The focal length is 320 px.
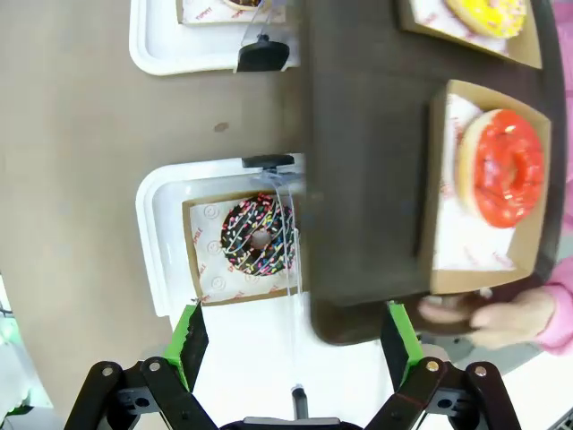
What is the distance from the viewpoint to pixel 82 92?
1.065ft

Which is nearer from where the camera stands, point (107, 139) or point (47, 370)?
point (107, 139)

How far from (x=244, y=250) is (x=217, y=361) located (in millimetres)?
180

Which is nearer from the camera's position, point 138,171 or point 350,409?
point 138,171

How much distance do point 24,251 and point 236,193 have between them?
1.028 feet

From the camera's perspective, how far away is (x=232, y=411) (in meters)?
0.44

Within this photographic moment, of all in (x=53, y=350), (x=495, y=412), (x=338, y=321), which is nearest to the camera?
(x=495, y=412)

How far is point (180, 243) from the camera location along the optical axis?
1.230ft

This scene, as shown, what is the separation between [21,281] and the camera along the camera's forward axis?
346 millimetres

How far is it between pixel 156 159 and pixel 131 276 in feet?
0.50

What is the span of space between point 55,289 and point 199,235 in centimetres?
22.9

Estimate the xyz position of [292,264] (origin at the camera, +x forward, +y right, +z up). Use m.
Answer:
(0.392, 0.006, -0.052)

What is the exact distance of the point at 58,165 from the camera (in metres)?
0.33

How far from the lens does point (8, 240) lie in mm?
332

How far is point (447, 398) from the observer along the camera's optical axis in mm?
92

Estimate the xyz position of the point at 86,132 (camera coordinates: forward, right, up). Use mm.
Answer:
(336, -246, 110)

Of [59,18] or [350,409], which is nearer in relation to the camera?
[59,18]

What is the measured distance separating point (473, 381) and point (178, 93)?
38.7 centimetres

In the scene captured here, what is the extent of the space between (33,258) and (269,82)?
39.3 centimetres

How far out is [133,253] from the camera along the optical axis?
37.6cm

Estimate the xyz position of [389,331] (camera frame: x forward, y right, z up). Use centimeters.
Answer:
(13.5, 4.6, -4.9)

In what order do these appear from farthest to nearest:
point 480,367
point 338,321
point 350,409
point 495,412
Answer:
point 350,409
point 338,321
point 480,367
point 495,412

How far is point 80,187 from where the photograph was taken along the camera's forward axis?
347 millimetres
